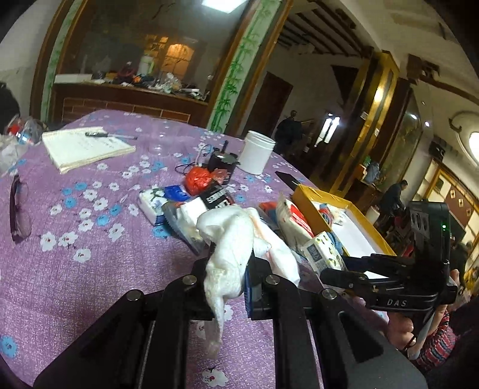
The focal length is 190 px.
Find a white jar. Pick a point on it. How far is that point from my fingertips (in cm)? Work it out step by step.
Where the fingertips would meet: pixel (229, 244), depth: about 13.1 cm
White jar: pixel (257, 153), depth: about 48.2 cm
Forward = object depth - fingertip depth = 48.2 - 13.1 = 35.1 cm
Right of the fingertips: about 7.3 cm
Down from the fingertips: about -15.1 cm
Straight-line distance = sqrt(forward^2 + right^2 + down^2) = sqrt(35.1^2 + 7.3^2 + (-15.1)^2) = 38.9 cm
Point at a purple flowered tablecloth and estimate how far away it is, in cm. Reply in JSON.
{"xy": [75, 239], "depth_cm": 14.5}
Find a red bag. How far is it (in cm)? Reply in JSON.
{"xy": [198, 179], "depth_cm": 30.7}
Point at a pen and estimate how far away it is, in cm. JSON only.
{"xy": [108, 134], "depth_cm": 38.0}
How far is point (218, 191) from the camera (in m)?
0.258
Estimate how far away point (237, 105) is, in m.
1.355
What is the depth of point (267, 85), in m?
4.349
